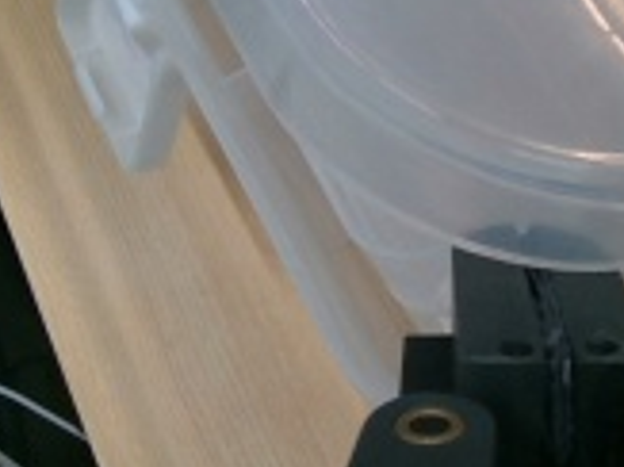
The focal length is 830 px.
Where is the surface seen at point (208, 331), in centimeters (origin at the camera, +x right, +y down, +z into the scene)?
(-3.2, 3.2, 27.8)

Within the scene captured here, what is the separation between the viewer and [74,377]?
0.939 ft

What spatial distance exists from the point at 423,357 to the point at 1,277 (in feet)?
0.918

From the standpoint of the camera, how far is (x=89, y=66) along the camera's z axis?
0.856 ft

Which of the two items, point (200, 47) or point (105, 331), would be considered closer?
point (200, 47)

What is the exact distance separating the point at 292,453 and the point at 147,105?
11.0 cm

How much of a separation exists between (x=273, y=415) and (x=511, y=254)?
16.0 cm

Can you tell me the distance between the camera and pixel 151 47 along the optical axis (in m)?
0.216

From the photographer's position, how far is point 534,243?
0.114m

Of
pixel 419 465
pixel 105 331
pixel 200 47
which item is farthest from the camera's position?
pixel 105 331

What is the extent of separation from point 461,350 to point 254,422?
18.9 centimetres

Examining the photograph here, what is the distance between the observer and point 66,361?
289mm

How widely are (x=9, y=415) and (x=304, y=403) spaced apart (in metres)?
0.111

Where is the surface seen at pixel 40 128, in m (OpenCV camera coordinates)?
(-0.099, -0.039, 0.331)

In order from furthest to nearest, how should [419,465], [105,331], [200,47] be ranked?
1. [105,331]
2. [200,47]
3. [419,465]

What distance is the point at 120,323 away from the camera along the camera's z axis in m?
0.288

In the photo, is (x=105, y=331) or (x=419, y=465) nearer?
(x=419, y=465)

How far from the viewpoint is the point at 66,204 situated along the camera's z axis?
1.029 ft

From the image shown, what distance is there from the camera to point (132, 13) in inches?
8.22

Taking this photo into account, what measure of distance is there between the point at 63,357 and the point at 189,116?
0.309 ft

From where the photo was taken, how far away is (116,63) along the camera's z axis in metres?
0.253

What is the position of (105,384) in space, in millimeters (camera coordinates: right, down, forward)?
(-65, 49, 282)
